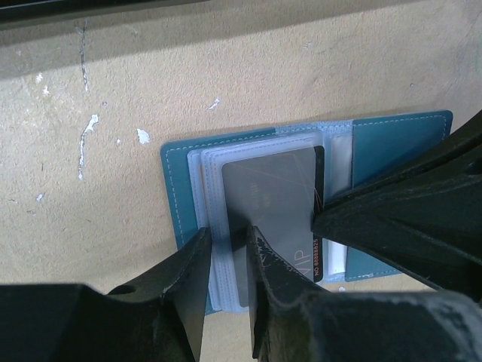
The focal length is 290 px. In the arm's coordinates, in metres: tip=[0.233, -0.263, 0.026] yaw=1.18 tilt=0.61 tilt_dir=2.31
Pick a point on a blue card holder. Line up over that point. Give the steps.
Blue card holder: at (395, 139)
Going straight down, the gripper lands at: (226, 229)
Gap right in the image ≈ 0.094 m
Gap up in the image ≈ 0.044 m
Image right, in the arm's axes = (cos(yaw), sin(yaw)) = (cos(1.18), sin(1.18)) = (0.381, 0.925)
Image up, in the arm's axes = (-sin(yaw), cos(yaw)) = (-0.925, 0.381)
Move = gap right · image right + gap up · image up = 0.094 · (0.381, 0.925) + 0.044 · (-0.925, 0.381) = (-0.005, 0.104) m
Target = tip + move = (0.233, -0.263) + (-0.005, 0.104) = (0.228, -0.159) m
Distance to move = √((-0.005)² + 0.104²) = 0.104 m
Lined up already (within 0.02 m)? 0.104 ≥ 0.02, so no
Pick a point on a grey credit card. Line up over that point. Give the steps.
Grey credit card: at (272, 196)
Going straight down, the gripper lands at: (226, 229)
Gap right in the image ≈ 0.025 m
Gap up in the image ≈ 0.016 m
Image right, in the arm's axes = (cos(yaw), sin(yaw)) = (cos(1.18), sin(1.18)) = (0.381, 0.925)
Image up, in the arm's axes = (-sin(yaw), cos(yaw)) = (-0.925, 0.381)
Move = gap right · image right + gap up · image up = 0.025 · (0.381, 0.925) + 0.016 · (-0.925, 0.381) = (-0.005, 0.029) m
Target = tip + move = (0.233, -0.263) + (-0.005, 0.029) = (0.228, -0.234) m
Distance to move = √((-0.005)² + 0.029²) = 0.029 m
Lined up already (within 0.02 m)? 0.029 ≥ 0.02, so no
